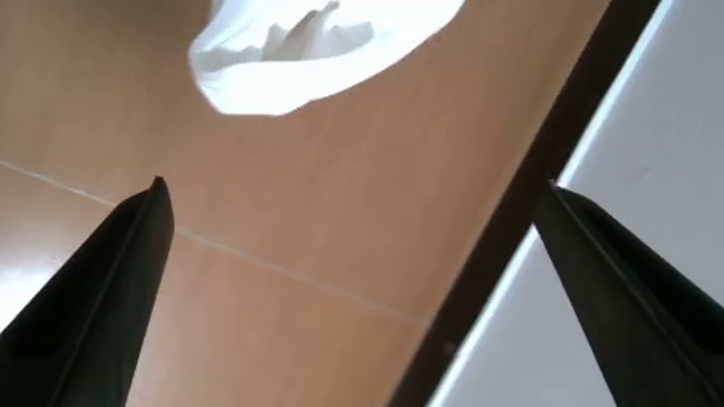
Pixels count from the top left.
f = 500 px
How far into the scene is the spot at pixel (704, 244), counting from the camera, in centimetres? about 63.4 cm
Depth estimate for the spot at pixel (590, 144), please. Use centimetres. about 83.3 cm
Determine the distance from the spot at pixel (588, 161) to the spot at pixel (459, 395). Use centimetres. about 44.4 cm
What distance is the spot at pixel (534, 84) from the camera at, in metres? about 0.850 m
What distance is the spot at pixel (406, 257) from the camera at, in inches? about 33.3 in
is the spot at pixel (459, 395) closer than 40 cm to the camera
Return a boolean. false
